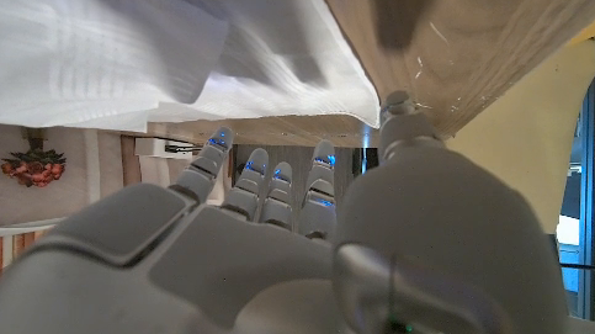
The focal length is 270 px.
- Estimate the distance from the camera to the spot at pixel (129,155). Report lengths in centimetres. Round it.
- Depth: 68 cm.
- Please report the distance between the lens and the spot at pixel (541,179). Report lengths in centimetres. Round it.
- About 132 cm.
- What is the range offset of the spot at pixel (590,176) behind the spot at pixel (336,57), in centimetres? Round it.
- Just about 114 cm.
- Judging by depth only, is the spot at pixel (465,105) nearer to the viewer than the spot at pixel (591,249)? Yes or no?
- yes
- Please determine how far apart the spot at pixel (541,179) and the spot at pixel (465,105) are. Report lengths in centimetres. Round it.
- Looks like 149 cm.
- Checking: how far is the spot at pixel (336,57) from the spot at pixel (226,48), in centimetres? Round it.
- Just about 6 cm.
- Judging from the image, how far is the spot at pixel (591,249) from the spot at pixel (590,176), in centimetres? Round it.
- That's roughly 31 cm.
